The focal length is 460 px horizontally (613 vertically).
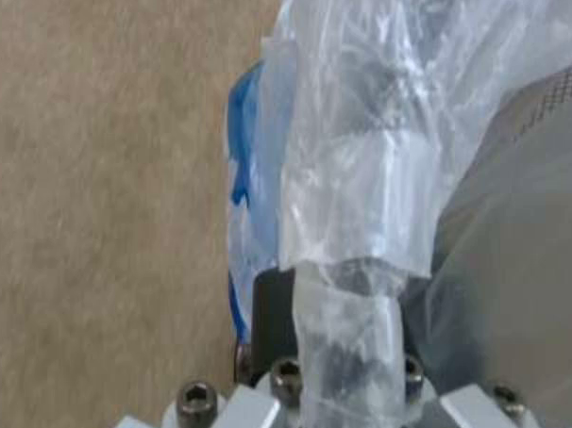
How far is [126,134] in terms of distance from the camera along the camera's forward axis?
0.424 metres

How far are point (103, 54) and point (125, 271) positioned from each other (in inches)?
6.43

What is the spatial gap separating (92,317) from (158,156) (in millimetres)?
125

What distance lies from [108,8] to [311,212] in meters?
0.425

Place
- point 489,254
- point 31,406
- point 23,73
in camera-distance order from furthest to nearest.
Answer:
point 23,73
point 31,406
point 489,254

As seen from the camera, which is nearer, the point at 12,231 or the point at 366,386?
the point at 366,386

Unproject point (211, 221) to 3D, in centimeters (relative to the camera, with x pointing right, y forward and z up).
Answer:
(-6.8, 42.1, -0.6)

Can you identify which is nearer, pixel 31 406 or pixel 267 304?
pixel 267 304

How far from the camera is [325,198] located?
0.096 m

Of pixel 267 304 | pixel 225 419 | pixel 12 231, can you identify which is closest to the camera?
pixel 225 419

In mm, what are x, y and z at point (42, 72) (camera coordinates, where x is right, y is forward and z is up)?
(-226, 423, 98)

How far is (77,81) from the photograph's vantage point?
1.406 ft

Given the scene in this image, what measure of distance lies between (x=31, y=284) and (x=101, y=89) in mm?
150

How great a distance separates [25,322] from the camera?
35.5 centimetres

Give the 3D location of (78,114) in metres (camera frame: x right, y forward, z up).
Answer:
(-0.191, 0.420, 0.068)

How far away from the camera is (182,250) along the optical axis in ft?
1.335

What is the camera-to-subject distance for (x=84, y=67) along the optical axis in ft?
1.421

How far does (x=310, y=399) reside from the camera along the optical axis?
0.300ft

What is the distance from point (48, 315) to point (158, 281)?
90mm

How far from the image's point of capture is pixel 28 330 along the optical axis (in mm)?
354

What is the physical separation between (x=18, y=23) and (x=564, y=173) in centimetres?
45.5

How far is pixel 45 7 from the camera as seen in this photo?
17.44 inches

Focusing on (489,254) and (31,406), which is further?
(31,406)
